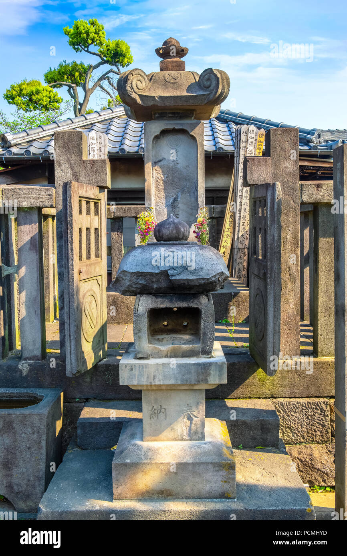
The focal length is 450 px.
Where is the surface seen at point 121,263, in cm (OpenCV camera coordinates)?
(-39, -11, 331)

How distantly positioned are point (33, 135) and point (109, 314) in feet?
17.9

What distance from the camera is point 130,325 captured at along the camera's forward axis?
6520 mm

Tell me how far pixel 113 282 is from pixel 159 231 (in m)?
0.51

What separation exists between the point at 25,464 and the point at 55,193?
8.33 ft

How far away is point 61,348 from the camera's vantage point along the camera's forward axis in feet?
15.0

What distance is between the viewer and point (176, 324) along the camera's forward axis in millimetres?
3646

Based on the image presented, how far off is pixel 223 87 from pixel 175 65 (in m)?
0.79

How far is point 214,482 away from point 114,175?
7.49 m

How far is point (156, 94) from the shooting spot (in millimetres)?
5750

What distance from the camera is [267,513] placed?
10.2ft

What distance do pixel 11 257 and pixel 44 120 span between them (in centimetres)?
1688

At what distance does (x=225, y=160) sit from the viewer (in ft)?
30.8

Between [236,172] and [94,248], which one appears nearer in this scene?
[94,248]

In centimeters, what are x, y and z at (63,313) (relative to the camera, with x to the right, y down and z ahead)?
(-109, 36, 447)

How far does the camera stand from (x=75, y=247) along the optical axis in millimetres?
4000

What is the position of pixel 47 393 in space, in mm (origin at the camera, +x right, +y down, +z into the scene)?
(-1230, 1121, 4352)

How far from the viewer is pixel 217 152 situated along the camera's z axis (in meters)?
8.79

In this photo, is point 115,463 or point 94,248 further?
point 94,248

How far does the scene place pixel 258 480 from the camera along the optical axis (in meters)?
3.44

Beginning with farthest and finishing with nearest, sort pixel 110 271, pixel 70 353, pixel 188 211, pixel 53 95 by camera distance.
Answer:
pixel 53 95 → pixel 110 271 → pixel 188 211 → pixel 70 353

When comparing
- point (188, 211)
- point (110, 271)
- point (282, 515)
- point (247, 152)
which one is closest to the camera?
point (282, 515)

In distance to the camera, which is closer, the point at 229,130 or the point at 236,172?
the point at 236,172
